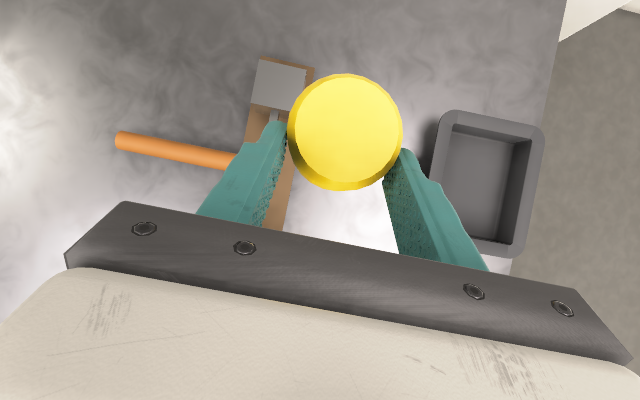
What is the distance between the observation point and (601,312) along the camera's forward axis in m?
1.453

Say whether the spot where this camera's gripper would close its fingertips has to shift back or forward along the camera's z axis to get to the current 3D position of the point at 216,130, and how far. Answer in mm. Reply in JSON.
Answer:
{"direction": "forward", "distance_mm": 361}

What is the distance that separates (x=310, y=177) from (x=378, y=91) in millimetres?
52

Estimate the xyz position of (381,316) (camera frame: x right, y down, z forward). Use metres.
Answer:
(0.012, 0.022, 0.063)

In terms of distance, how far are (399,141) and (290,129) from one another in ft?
0.175

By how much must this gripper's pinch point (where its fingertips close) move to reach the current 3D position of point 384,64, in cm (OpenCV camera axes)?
(9.9, -20.4, 37.6)

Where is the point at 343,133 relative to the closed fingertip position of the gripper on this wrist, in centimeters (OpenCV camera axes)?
(0.2, -0.7, -2.6)

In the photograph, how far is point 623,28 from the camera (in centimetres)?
142.7

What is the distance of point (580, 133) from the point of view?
1426 mm

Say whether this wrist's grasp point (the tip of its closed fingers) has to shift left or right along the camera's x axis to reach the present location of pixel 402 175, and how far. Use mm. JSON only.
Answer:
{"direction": "right", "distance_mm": 28}

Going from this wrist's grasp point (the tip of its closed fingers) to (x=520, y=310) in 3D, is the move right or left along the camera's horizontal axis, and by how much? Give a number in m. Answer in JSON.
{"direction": "right", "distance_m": 0.033}

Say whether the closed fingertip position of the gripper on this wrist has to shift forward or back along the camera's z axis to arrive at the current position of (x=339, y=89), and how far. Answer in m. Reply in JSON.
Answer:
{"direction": "back", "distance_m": 0.026}

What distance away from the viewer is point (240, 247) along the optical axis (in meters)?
0.069

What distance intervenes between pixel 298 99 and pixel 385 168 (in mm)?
54

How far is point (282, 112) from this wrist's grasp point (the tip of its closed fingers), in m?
0.340

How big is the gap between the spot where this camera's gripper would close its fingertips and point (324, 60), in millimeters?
424

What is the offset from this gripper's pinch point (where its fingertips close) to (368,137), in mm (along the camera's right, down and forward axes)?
(14, -5, -25)

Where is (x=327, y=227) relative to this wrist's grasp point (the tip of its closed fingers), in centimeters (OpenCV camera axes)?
(0.3, 7.1, 37.7)

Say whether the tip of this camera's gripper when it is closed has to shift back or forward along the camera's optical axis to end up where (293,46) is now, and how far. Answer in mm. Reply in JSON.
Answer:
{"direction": "forward", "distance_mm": 366}

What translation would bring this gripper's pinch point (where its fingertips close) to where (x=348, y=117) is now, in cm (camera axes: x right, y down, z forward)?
(0.4, -1.4, -2.6)
